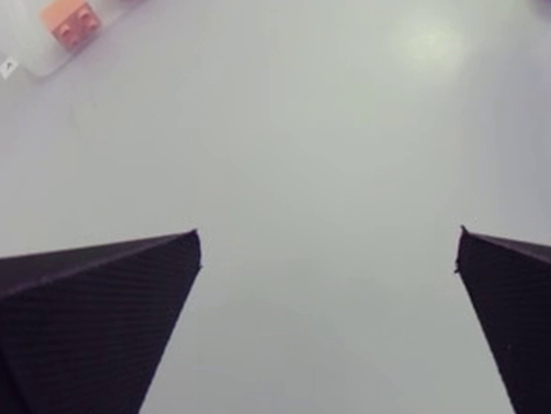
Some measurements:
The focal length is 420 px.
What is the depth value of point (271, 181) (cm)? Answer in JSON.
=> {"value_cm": 23.1}
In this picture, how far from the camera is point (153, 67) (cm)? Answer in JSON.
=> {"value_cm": 24.8}
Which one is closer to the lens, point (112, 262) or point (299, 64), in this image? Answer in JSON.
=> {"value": "point (112, 262)"}
